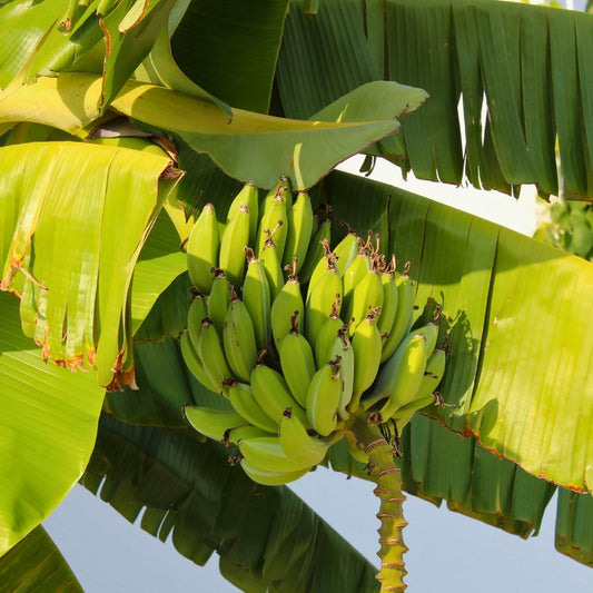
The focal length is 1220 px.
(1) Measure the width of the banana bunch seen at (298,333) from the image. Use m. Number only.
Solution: 0.384
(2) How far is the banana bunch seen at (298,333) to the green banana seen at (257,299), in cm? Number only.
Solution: 8.3
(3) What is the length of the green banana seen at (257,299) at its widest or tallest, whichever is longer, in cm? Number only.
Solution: 13.4
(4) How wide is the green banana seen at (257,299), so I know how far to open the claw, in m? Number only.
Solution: 0.037
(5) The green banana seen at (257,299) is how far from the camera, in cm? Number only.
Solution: 162.3
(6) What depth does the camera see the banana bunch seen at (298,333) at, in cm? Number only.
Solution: 157.7
